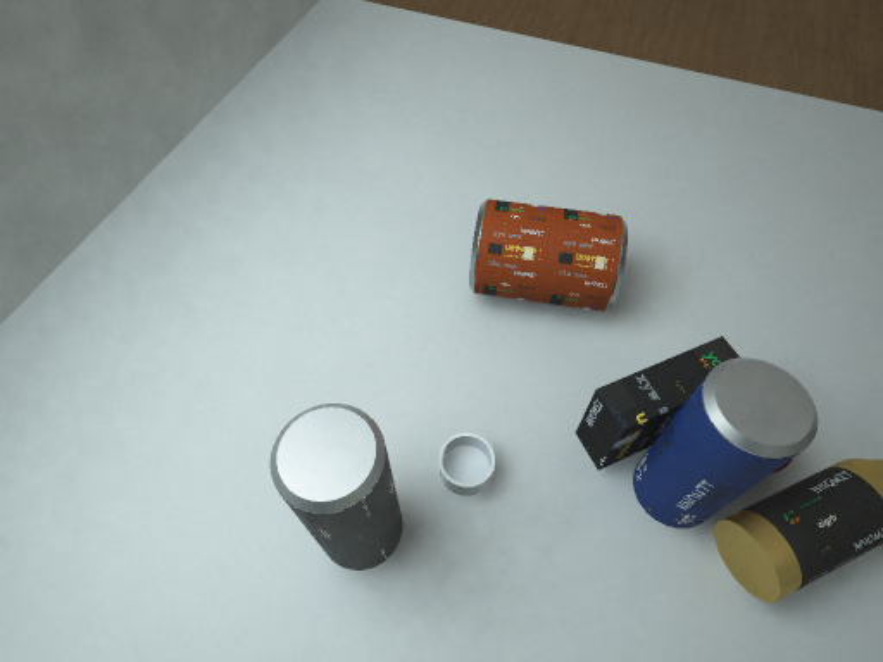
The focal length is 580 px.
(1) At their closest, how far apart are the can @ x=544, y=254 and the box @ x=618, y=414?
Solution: 6.8 cm
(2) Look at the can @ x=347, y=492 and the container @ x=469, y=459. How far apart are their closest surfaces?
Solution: 3.4 cm
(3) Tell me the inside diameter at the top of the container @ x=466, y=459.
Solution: 3.3 cm
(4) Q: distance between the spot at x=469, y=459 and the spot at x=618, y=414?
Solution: 10.8 cm
